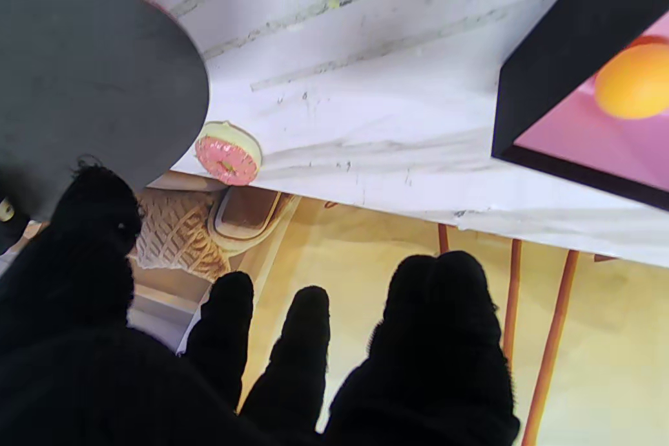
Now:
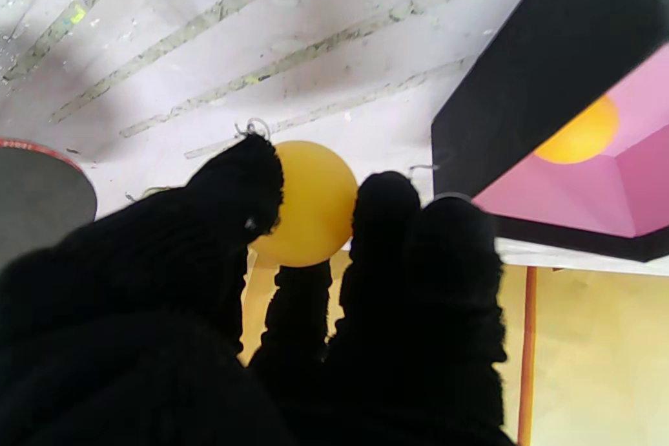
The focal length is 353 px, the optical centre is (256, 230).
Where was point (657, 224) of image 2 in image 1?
out of view
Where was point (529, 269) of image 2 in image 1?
[570, 253]
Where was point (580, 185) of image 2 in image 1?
[642, 141]
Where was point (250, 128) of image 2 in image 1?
[318, 60]
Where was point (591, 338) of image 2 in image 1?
[623, 329]
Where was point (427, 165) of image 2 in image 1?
[487, 116]
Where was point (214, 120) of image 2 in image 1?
[288, 48]
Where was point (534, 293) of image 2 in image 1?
[571, 278]
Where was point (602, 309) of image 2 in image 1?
[639, 304]
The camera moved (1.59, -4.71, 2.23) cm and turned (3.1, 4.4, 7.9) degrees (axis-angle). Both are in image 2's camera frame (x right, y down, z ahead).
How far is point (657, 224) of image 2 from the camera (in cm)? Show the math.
Same point in image 1: out of view, so can't triangulate
Depth by eye: about 19.2 cm
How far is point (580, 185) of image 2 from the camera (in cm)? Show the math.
Same point in image 1: (642, 141)
Lens distortion: too large to triangulate
Depth by eye: about 21.4 cm
